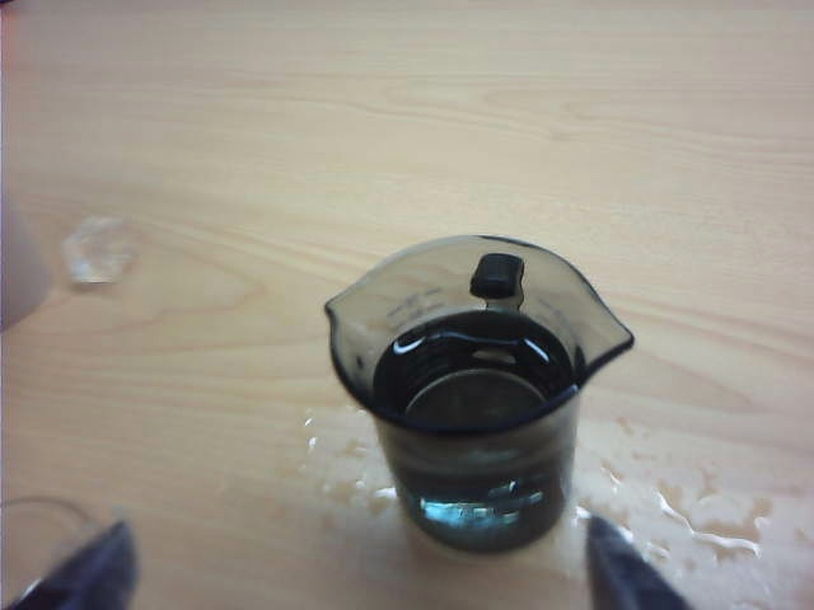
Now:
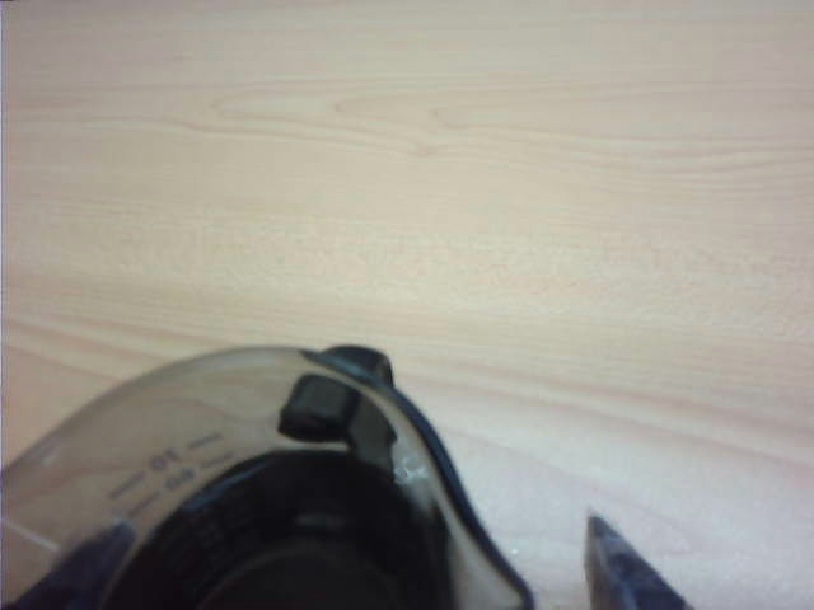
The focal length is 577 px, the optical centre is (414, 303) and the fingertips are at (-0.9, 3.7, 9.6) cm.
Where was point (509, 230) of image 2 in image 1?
[626, 199]
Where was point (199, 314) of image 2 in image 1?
[389, 244]
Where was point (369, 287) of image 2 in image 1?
[517, 234]
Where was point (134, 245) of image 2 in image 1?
[337, 195]
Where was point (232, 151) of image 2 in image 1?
[406, 130]
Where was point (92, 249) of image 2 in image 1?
[306, 196]
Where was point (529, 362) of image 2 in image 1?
[639, 290]
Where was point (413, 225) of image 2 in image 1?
[550, 192]
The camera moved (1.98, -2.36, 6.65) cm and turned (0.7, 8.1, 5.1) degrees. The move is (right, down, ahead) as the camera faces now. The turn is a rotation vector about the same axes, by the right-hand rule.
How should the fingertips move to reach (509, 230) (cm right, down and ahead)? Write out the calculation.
Same point in image 1: (626, 199)
Lens distortion: small
With the camera's turn undone = (626, 199) rotated by (-0.7, -8.1, -5.1) degrees = (528, 196)
Parallax in y = 196 - 230 = -34 px
Pixels from centre = 196 - 303 = -107 px
Depth = (focal length * move down - pixels from centre * move ahead) / parallax = (577 * (-2.36) - (-107) * 6.65) / (-34) = (-1361.72 - (-711.55)) / (-34) = -650.17 / (-34) = 19.1 cm
Right of the camera = (x - centre x) * depth / focal length = (509 - 414) * 19.1 / 577 = 3.1 cm
Down from the camera = (y - centre y) * depth / focal length = (230 - 303) * 19.1 / 577 = -2.4 cm
Offset = (right, down, depth) - fingertips = (3.1, -2.4, 19.1) - (-0.9, 3.7, 9.6) = (4.0, -6.1, 9.5) cm
Would closing now pinch that exact spot? no
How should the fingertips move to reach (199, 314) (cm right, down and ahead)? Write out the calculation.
Same point in image 1: (389, 244)
Lens distortion: small
With the camera's turn undone = (389, 244) rotated by (-0.7, -8.1, -5.1) degrees = (301, 256)
Parallax in x = 301 - 199 = 102 px
Pixels from centre = 301 - 414 = -113 px
Depth = (focal length * move right - pixels from centre * move ahead) / parallax = (577 * 1.98 - (-113) * 6.65) / 102 = (1142.46 - (-751.45)) / 102 = 1893.91 / 102 = 18.6 cm
Right of the camera = (x - centre x) * depth / focal length = (199 - 414) * 18.6 / 577 = -6.9 cm
Down from the camera = (y - centre y) * depth / focal length = (314 - 303) * 18.6 / 577 = 0.4 cm
Offset = (right, down, depth) - fingertips = (-6.9, 0.4, 18.6) - (-0.9, 3.7, 9.6) = (-6.0, -3.3, 9.0) cm
Would closing now pinch that exact spot? no
